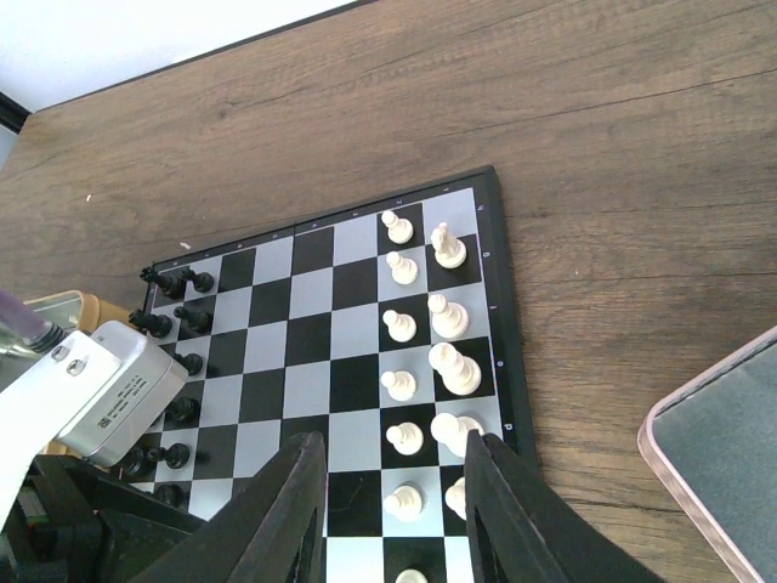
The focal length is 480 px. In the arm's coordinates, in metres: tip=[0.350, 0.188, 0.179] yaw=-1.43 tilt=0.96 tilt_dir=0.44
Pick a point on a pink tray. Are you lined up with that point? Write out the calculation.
Pink tray: pixel (722, 462)
Where the gripper would land if lowered straight down: (525, 500)
Error right in the picture ≈ 0.086 m
Error up in the picture ≈ 0.014 m
Picture right, in the arm's axes = (cos(yaw), sin(yaw)) = (cos(-1.43), sin(-1.43)) = (0.140, -0.990)
Picture up, in the arm's axes = (-sin(yaw), cos(yaw)) = (0.990, 0.140)
Move = error right × picture right + error up × picture up = 0.086 × (0.140, -0.990) + 0.014 × (0.990, 0.140) = (0.026, -0.083) m
Target = tip + move = (0.350, 0.188) + (0.026, -0.083) = (0.376, 0.105) m
Distance to move = √(0.026² + (-0.083)²) = 0.087 m
Lined up (within 0.02 m)? 0.087 ≥ 0.02, so no
